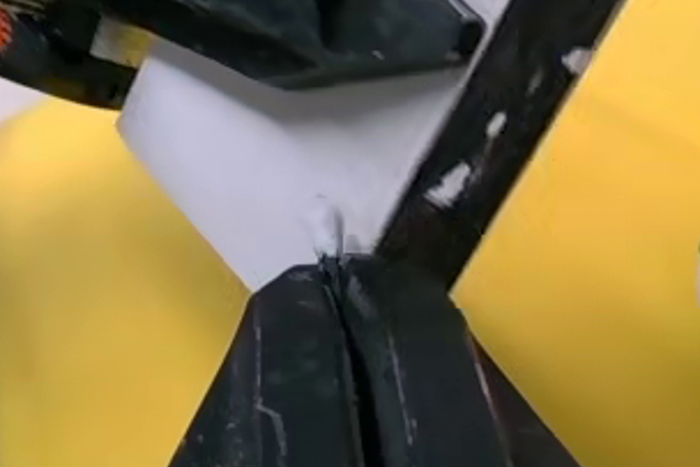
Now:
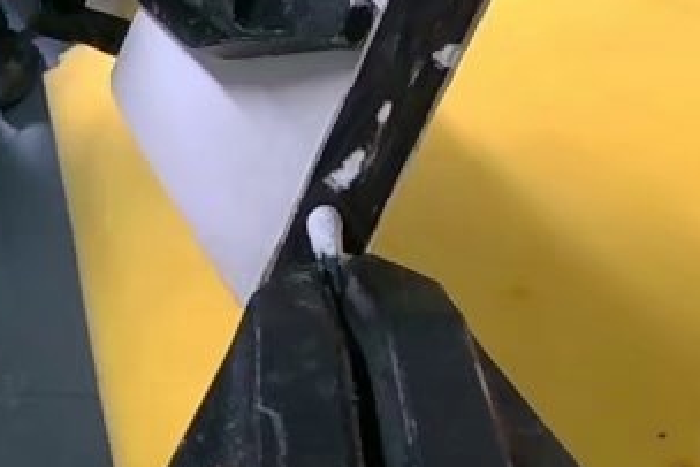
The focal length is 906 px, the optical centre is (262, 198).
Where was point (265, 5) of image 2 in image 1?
moved
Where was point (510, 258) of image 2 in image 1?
hidden
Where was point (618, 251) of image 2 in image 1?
hidden
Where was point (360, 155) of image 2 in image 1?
moved
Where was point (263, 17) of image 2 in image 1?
moved
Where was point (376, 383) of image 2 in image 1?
on the gripper
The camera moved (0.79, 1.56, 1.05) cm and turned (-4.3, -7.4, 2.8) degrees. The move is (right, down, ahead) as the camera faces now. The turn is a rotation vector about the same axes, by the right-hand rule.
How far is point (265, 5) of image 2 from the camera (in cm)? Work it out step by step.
Match in image 1: it moved, so can't triangulate
Depth by eye ≈ 10.9 cm
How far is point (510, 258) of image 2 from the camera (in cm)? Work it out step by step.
Match in image 1: hidden, so can't triangulate
Depth by eye ≈ 22.2 cm
